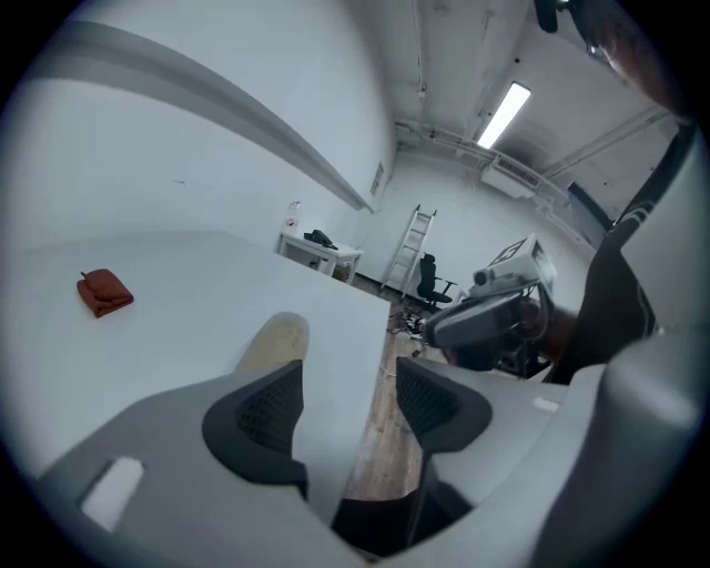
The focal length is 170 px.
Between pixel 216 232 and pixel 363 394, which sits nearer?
pixel 363 394

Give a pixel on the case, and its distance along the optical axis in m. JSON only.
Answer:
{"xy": [271, 340], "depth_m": 0.197}

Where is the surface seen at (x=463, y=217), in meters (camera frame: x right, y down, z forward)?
(2.232, -1.352, 2.971)

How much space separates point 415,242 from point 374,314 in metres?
3.151

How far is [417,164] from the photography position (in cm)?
301.7

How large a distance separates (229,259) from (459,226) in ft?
12.372

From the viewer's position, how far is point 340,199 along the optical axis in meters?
2.059

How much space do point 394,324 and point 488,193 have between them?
11.172ft

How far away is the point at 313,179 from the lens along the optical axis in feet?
4.618

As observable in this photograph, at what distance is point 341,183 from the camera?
72.74 inches

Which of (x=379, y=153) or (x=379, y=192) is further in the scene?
(x=379, y=192)

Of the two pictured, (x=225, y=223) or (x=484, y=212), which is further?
(x=484, y=212)

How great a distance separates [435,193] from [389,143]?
4.475 ft

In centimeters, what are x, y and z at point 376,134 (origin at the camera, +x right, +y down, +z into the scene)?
(29.8, -203.4, 183.2)

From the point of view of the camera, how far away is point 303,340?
23.4 centimetres

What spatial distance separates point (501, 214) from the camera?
8.917 ft

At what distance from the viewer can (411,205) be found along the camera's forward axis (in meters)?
3.212

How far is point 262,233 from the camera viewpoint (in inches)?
45.56
